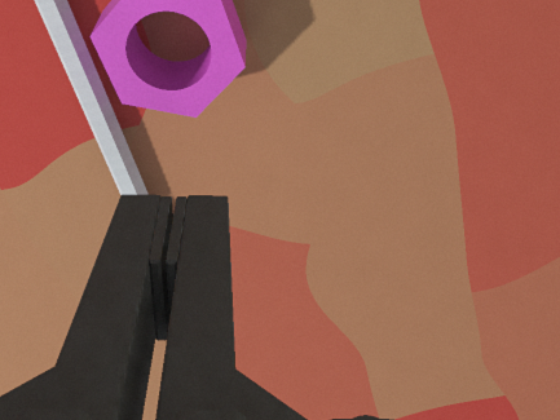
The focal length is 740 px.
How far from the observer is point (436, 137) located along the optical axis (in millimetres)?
207

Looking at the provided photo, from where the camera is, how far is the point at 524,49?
19.2 cm

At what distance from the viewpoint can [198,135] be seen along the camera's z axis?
0.673 feet

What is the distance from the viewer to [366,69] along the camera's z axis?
0.20m

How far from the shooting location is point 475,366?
0.26 meters

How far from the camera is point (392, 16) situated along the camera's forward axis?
0.611 feet

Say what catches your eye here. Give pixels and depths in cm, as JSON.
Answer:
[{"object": "nut", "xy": [159, 74], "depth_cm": 18.4}, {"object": "pencil", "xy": [58, 20], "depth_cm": 17.7}]

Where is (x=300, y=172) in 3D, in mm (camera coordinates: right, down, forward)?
(6, -11, 213)

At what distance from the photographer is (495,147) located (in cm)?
21.0

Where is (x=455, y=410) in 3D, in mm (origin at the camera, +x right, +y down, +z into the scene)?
(64, 73, 275)

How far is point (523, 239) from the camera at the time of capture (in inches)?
9.03
